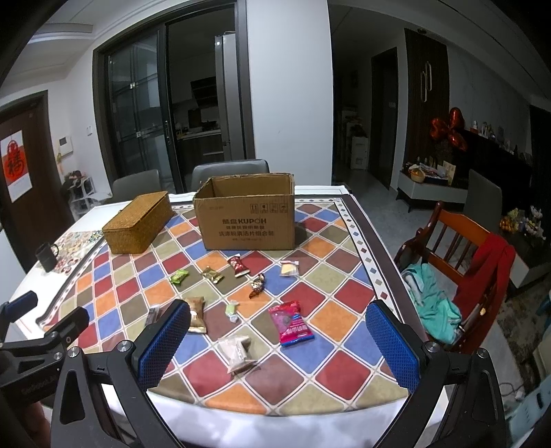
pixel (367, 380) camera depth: 249 mm
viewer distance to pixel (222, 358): 298 mm
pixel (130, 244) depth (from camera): 523 mm
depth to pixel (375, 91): 2573 mm
